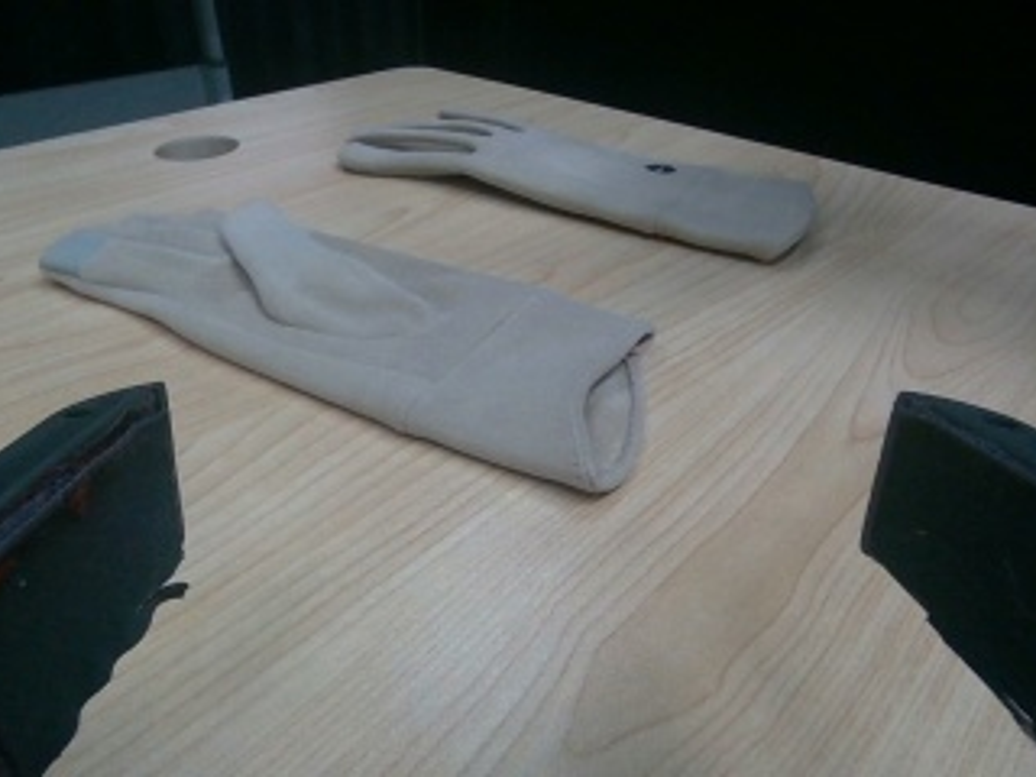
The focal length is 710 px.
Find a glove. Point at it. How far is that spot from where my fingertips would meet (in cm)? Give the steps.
Where the fingertips would meet: at (516, 435), depth: about 11.4 cm
Glove: at (717, 208), depth: about 31.9 cm
Forward = object depth - fingertip depth = 31.9 - 11.4 = 20.5 cm
Right of the fingertips: about 10.9 cm
Down from the fingertips: about -9.0 cm
Total distance = sqrt(forward^2 + right^2 + down^2) = sqrt(20.5^2 + 10.9^2 + (-9.0)^2) = 24.9 cm
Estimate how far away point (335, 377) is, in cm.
22.8
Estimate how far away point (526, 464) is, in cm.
19.4
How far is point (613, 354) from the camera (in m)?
0.236
